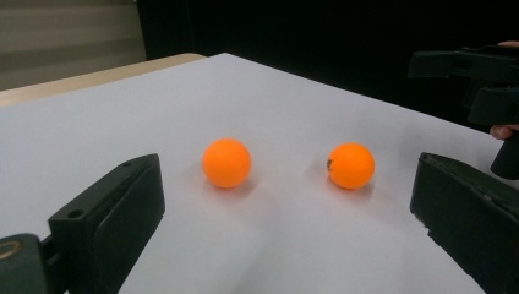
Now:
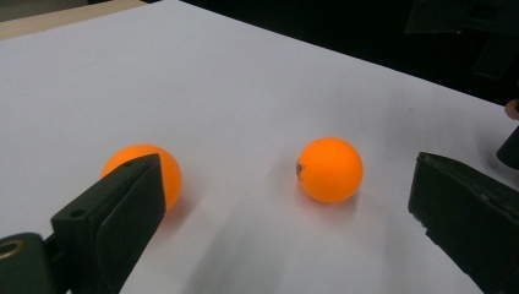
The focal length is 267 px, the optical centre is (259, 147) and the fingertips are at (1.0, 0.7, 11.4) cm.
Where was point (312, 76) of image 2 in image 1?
[338, 110]
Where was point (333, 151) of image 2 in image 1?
[354, 150]
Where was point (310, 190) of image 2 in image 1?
[336, 178]
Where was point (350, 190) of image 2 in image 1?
[366, 179]
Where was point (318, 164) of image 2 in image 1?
[343, 159]
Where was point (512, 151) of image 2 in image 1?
[501, 163]
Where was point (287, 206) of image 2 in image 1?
[319, 191]
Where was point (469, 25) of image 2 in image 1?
[453, 72]
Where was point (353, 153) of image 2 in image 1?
[368, 153]
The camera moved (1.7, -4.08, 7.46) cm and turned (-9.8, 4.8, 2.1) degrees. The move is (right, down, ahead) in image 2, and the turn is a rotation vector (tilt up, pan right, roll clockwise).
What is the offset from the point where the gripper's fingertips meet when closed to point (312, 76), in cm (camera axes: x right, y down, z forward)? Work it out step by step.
Same point in image 1: (338, 110)
Lens distortion: small
Corrected for the turn = (338, 110) rotated by (9.8, -4.8, -2.1) degrees = (315, 61)
Shift in y = 61 − 76 = -15 px
Pixels from centre = 61 − 147 = -86 px
Depth = (focal length × move down − pixels from centre × move ahead) ÷ shift = (267 × (-4.08) − (-86) × 7.46) ÷ (-15) = (-1089.36 − (-641.56)) ÷ (-15) = -447.8 ÷ (-15) = 29.9 cm
Right of the camera = (x − centre x) × depth ÷ focal length = (312 − 259) × 29.9 ÷ 267 = 5.9 cm
Down from the camera = (y − centre y) × depth ÷ focal length = (76 − 147) × 29.9 ÷ 267 = -8.0 cm
From the fingertips = (right, down, depth) − fingertips = (5.9, -8.0, 29.9) − (1.0, 0.7, 11.4) = (4.9, -8.7, 18.5) cm
Would the fingertips close on that exact spot? no
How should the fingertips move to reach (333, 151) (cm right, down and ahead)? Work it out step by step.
Same point in image 1: (354, 150)
Lens distortion: small
Corrected for the turn = (354, 150) rotated by (9.8, -4.8, -2.1) degrees = (330, 101)
Shift in y = 101 − 151 = -50 px
Pixels from centre = 101 − 147 = -46 px
Depth = (focal length × move down − pixels from centre × move ahead) ÷ shift = (267 × (-4.08) − (-46) × 7.46) ÷ (-50) = (-1089.36 − (-343.16)) ÷ (-50) = -746.2 ÷ (-50) = 14.9 cm
Right of the camera = (x − centre x) × depth ÷ focal length = (333 − 259) × 14.9 ÷ 267 = 4.1 cm
Down from the camera = (y − centre y) × depth ÷ focal length = (151 − 147) × 14.9 ÷ 267 = 0.2 cm
From the fingertips = (right, down, depth) − fingertips = (4.1, 0.2, 14.9) − (1.0, 0.7, 11.4) = (3.1, -0.5, 3.5) cm
Would the fingertips close on that exact spot? no
